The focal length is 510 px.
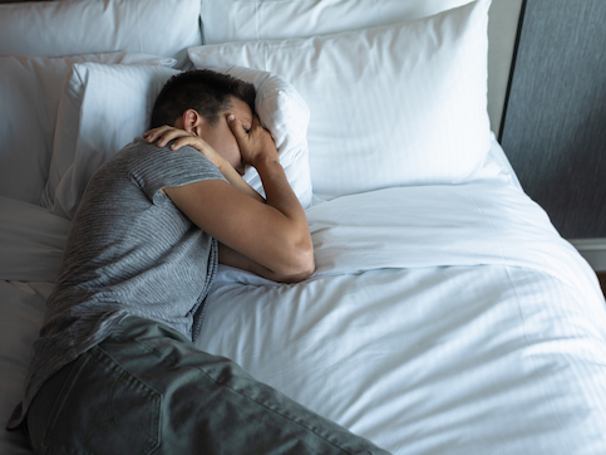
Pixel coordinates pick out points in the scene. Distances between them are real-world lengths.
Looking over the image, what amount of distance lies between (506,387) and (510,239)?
1.20 feet

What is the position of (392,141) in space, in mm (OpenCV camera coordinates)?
(224, -216, 1284)

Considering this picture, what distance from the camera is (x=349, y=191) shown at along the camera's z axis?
133 cm

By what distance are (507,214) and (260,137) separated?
1.89ft

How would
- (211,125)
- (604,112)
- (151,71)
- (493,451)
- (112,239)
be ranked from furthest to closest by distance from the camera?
1. (604,112)
2. (151,71)
3. (211,125)
4. (112,239)
5. (493,451)

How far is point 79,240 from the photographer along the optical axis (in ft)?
2.89

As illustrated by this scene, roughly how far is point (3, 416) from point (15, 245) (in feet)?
1.39

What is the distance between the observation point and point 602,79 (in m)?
1.55

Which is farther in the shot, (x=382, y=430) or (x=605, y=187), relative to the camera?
(x=605, y=187)

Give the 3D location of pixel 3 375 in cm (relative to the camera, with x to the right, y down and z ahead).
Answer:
(-49, 24, 85)

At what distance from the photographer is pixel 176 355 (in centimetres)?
74

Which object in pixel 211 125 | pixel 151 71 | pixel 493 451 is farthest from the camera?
pixel 151 71

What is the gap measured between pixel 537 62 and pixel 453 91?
0.43 metres

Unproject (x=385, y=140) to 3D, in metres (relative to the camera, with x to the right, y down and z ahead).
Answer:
(0.21, -0.22, 1.28)

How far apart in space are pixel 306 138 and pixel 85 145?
523 mm

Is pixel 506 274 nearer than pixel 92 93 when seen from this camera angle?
Yes

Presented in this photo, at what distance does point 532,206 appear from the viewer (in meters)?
1.26

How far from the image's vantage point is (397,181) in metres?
1.31

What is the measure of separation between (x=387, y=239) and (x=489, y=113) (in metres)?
0.84

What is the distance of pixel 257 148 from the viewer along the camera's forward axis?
3.68 ft

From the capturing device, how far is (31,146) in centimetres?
133

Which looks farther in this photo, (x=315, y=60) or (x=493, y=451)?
(x=315, y=60)

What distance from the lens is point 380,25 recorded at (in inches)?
56.8
